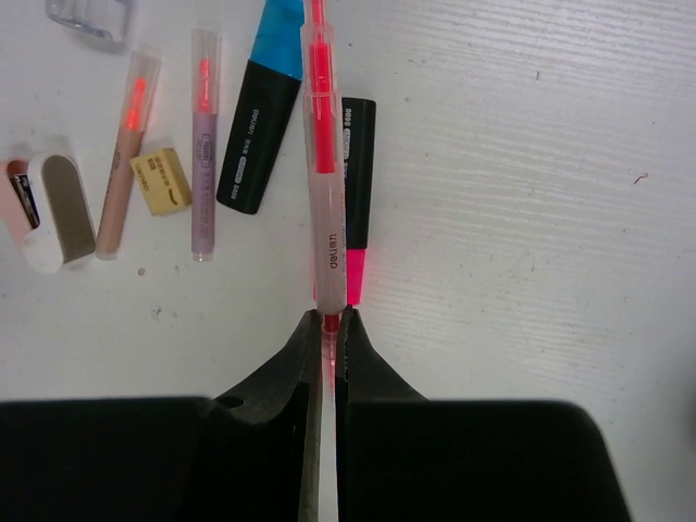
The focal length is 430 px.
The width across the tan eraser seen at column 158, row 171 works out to 2.4 centimeters.
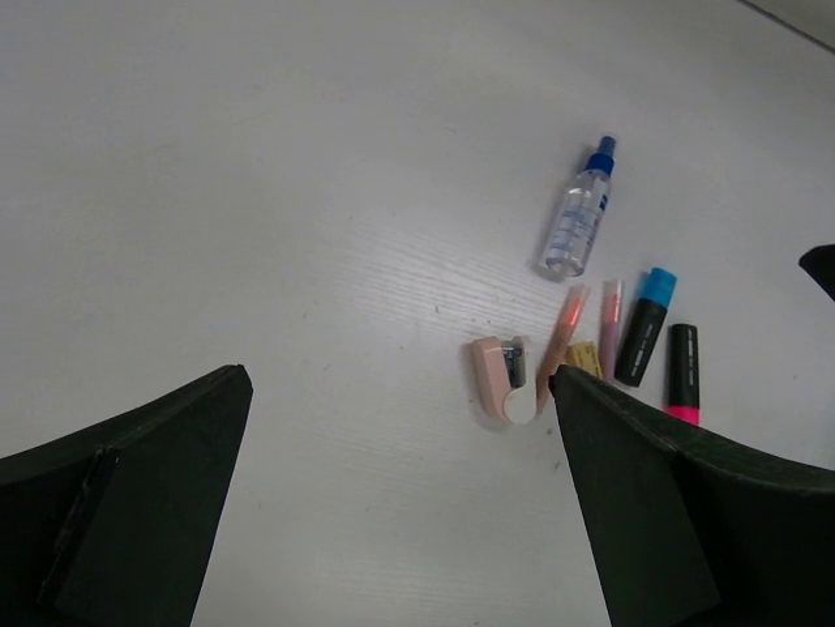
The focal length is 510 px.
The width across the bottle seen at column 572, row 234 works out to 3.3 centimeters.
